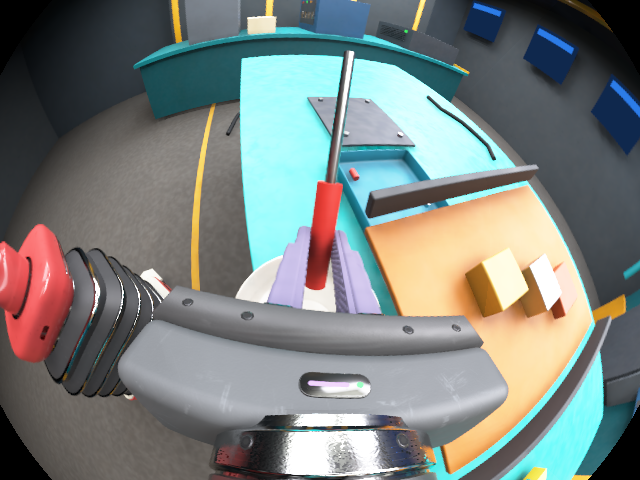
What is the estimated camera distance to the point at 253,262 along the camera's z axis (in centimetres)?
31.5

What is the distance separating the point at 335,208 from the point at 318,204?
0.01 metres

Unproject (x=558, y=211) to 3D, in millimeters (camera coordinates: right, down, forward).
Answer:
(4249, -508, 2134)

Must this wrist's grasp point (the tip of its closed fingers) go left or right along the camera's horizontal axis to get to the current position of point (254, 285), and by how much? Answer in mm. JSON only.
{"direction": "left", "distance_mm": 83}

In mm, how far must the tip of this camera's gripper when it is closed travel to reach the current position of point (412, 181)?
347

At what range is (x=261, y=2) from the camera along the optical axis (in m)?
1.80

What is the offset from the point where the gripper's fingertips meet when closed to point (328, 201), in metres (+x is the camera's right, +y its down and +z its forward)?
(0.006, -0.031, -0.035)

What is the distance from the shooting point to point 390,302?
0.31 m

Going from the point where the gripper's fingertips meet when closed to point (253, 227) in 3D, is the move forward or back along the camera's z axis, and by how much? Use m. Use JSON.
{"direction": "forward", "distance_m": 0.138}

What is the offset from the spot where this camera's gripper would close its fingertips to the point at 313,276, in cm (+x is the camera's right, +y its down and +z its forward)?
(-0.7, 3.4, -0.9)

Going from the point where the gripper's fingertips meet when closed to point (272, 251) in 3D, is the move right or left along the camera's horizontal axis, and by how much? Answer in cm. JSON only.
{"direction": "left", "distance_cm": 7.4}

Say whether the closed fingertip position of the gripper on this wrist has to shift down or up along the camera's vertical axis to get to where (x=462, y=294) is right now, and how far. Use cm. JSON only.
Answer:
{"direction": "down", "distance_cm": 5.0}

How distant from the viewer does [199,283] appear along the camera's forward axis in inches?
41.33

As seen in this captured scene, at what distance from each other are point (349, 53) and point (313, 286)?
0.21 m

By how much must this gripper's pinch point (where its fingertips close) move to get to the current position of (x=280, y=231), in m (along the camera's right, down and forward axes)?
(-0.065, -0.014, 0.140)

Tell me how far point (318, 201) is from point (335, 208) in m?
0.01

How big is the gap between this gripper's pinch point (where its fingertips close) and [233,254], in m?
1.08

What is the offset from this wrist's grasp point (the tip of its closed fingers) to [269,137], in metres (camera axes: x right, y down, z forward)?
(-0.124, -0.250, 0.271)

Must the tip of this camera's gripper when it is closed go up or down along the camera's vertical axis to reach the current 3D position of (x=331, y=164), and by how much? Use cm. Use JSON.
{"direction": "up", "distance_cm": 6.1}

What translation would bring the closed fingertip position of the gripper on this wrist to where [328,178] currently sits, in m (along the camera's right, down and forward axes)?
(0.006, -0.050, -0.036)
